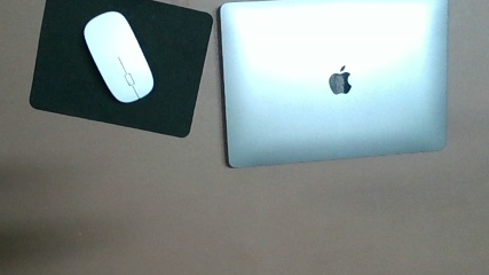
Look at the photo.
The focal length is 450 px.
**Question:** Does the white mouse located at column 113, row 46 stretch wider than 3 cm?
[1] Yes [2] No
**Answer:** 1

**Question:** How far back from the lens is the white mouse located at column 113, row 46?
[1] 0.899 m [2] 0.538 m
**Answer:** 2

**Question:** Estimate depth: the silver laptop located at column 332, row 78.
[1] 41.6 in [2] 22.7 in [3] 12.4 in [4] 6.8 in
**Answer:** 2

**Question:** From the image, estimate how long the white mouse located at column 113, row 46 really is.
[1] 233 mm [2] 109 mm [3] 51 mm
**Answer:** 2

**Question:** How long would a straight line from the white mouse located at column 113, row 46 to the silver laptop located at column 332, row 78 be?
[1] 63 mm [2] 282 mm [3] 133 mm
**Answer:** 2

